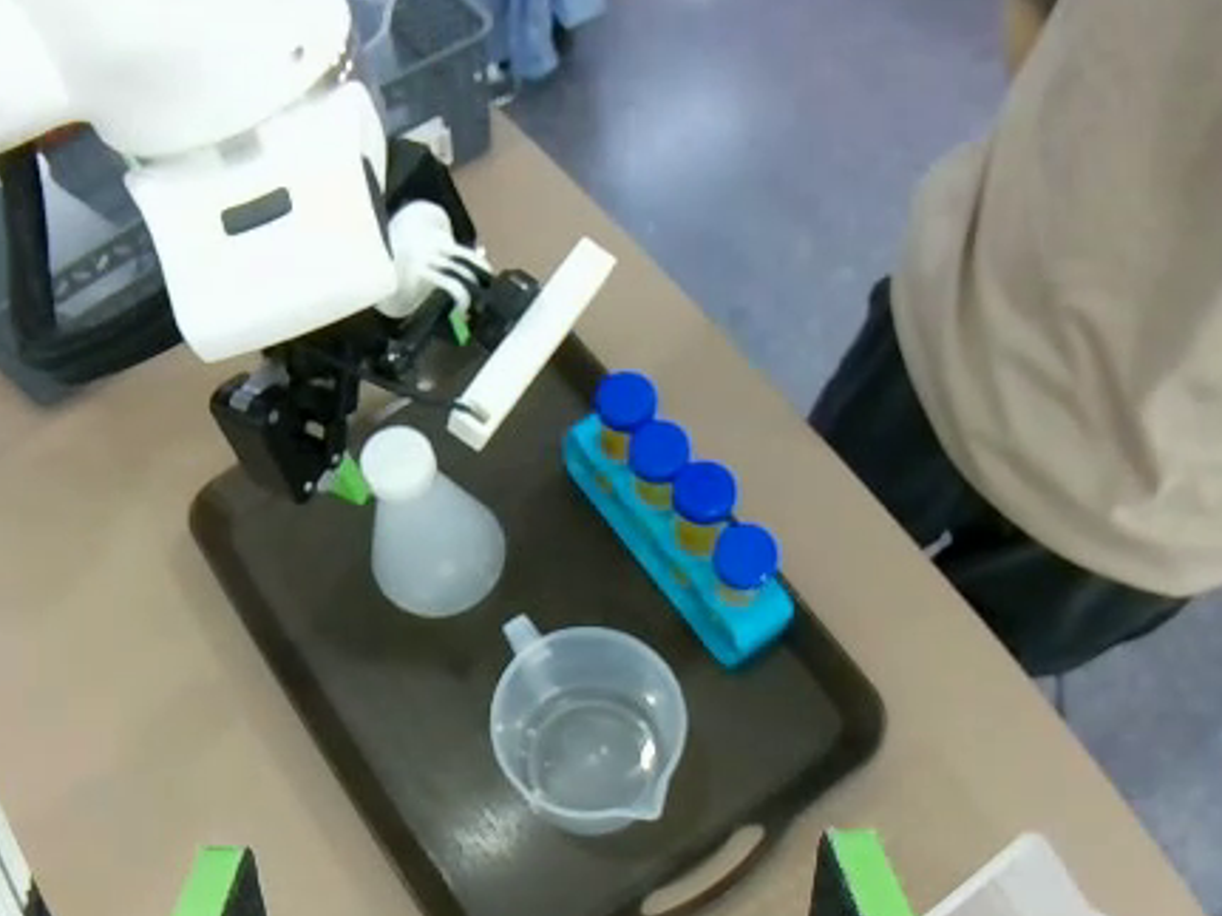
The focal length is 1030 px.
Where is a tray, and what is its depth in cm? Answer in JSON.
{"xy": [525, 903], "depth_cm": 57.4}
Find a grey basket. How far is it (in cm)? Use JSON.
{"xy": [423, 4], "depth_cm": 74.3}
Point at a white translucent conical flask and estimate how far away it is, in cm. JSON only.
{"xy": [438, 543], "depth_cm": 57.2}
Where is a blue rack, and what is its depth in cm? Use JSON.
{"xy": [732, 633], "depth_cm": 56.6}
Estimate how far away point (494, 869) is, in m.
0.583
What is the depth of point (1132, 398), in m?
0.517
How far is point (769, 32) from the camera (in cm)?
205.8
